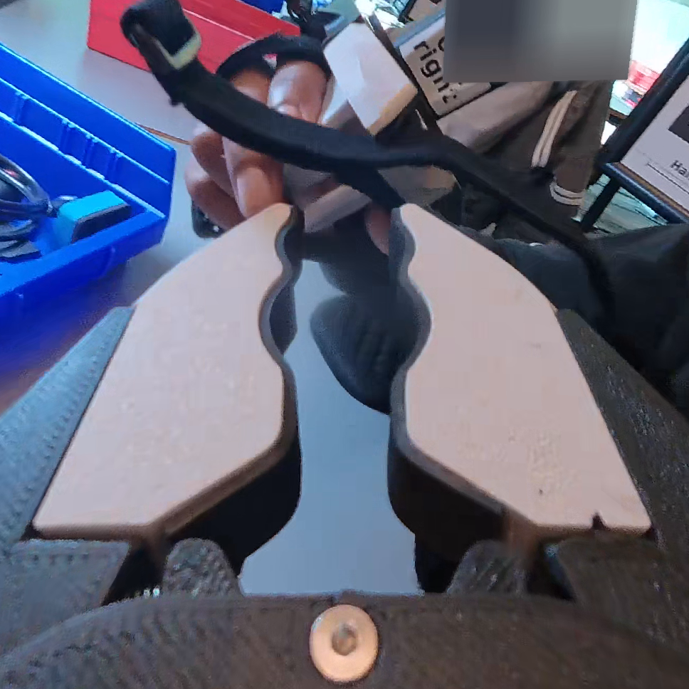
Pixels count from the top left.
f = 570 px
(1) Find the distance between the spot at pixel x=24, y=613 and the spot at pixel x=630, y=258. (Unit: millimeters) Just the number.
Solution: 455
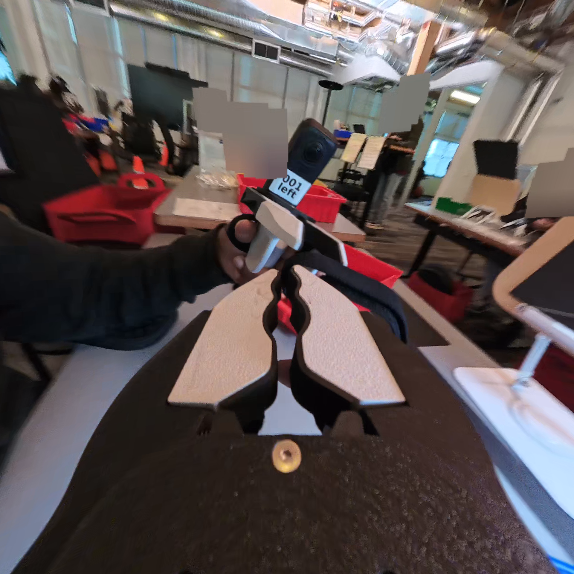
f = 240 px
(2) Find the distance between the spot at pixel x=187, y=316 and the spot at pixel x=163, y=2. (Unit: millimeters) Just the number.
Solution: 6559
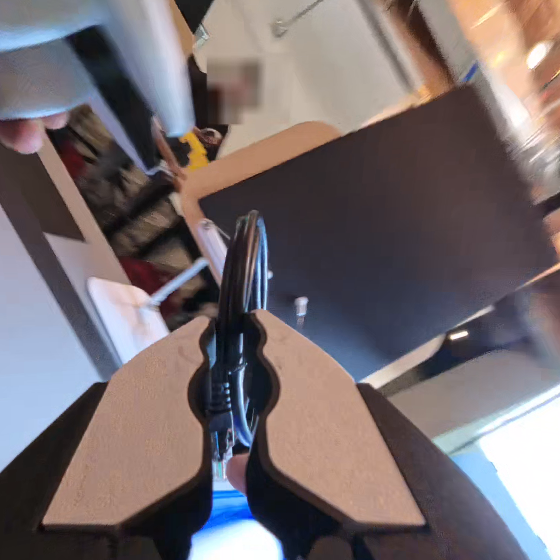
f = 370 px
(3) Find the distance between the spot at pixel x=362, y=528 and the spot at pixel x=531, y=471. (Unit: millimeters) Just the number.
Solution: 556
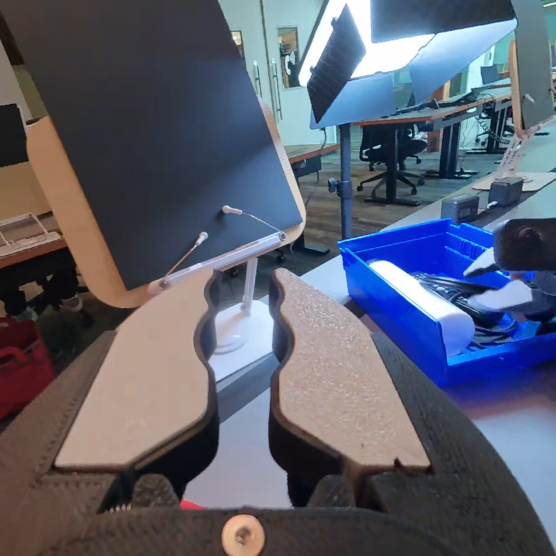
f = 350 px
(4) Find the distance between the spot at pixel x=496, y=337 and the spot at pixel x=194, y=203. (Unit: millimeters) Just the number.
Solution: 446
